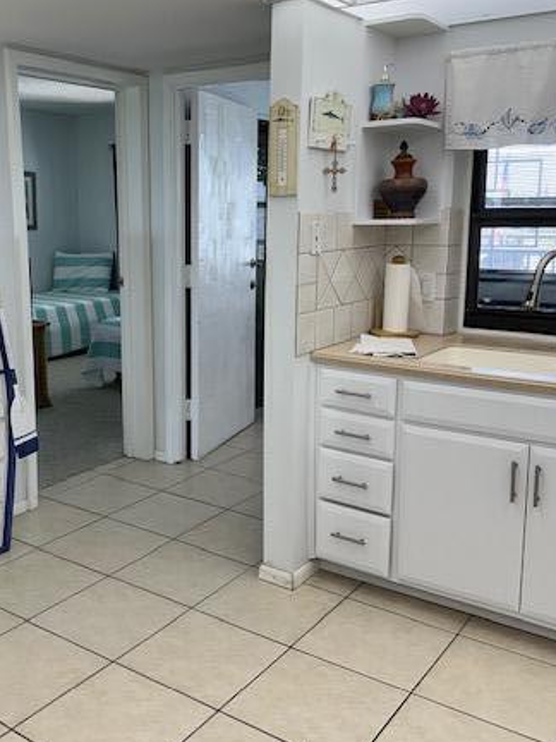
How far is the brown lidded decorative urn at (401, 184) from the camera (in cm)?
298.4
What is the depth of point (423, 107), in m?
2.914
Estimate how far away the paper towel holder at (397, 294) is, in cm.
308.8
